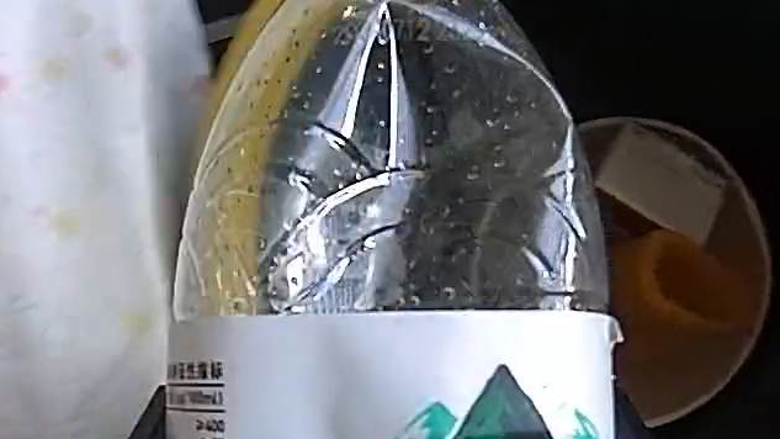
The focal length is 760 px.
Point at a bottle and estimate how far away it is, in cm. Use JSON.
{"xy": [392, 340], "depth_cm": 9.0}
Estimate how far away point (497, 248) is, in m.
0.10
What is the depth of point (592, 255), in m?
0.10
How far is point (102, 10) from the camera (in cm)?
17.7
